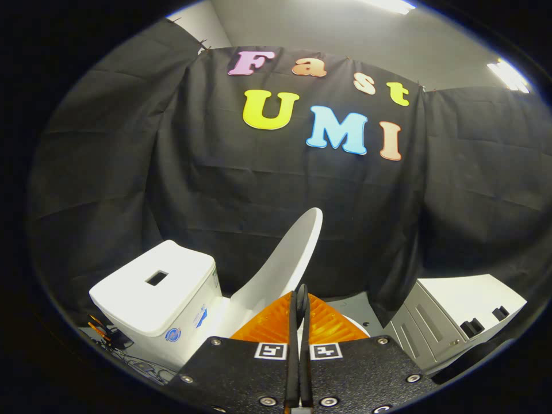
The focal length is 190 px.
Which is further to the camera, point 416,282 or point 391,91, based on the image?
point 391,91

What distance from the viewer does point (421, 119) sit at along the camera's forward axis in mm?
958

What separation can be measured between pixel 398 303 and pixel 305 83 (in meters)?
1.974

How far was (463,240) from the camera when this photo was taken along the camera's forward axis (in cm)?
60.9

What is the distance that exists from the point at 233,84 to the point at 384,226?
150.3 centimetres

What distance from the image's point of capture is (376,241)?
3.628 ft

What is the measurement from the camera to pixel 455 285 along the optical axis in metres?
0.336

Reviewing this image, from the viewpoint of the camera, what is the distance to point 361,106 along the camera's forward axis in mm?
1002

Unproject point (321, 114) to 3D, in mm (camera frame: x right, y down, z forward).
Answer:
(258, -662, 1008)

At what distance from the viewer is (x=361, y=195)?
1047mm

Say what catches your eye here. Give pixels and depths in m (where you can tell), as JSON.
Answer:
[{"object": "white plastic toilet lid", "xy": [284, 259]}, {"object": "white ceramic cistern", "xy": [157, 290], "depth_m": 0.307}]

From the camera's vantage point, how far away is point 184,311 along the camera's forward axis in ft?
0.970

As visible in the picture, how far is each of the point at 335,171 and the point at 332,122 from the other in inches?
14.23

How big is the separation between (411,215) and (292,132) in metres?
0.990

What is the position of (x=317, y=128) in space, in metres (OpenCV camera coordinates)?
(0.227, -0.538, 1.012)

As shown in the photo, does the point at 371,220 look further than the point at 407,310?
Yes

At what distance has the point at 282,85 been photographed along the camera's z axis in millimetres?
1005

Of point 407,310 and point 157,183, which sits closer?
point 407,310
